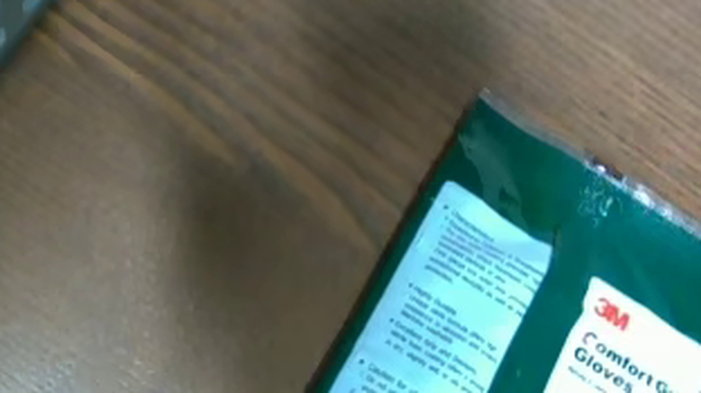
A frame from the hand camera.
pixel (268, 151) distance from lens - 11 in
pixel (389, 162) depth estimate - 12 in
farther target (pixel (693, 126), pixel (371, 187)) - pixel (693, 126)
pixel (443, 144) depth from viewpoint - 12 in
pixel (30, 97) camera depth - 10 in
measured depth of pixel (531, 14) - 13 in
